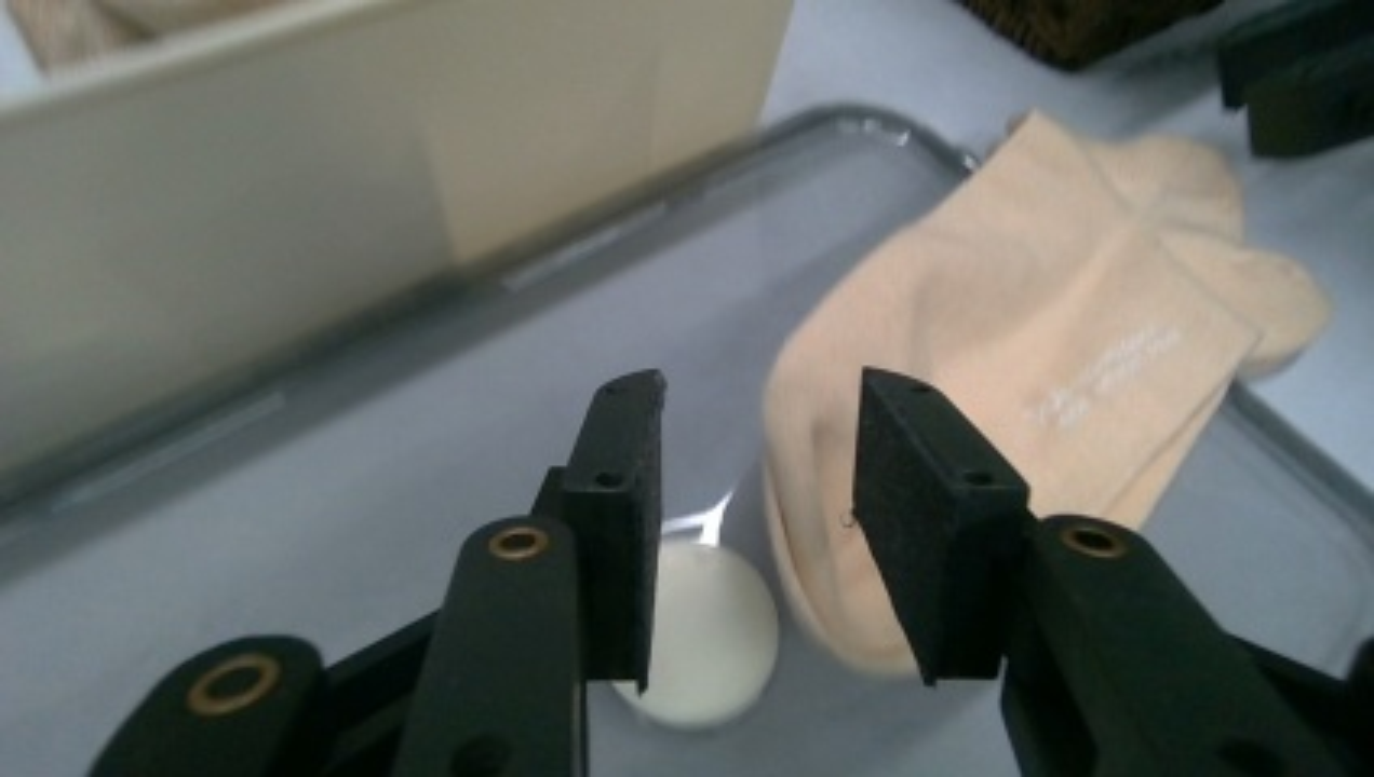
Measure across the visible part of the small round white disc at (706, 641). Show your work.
Actual size ≈ 3.3 cm
Opposite edges: (678, 725), (735, 556)
Apparent size = sqrt((735 - 678)^2 + (725 - 556)^2) = 178 px
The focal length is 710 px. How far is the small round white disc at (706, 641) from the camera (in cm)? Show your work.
Depth = focal length * actual size / apparent size = 710 * 3.3 / 178 = 13.2 cm
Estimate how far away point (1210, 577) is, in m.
0.155
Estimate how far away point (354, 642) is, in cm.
13.4
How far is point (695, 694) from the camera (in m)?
0.129
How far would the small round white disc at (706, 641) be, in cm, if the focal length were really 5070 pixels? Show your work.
Depth = focal length * actual size / apparent size = 5070 * 3.3 / 178 = 94.0 cm
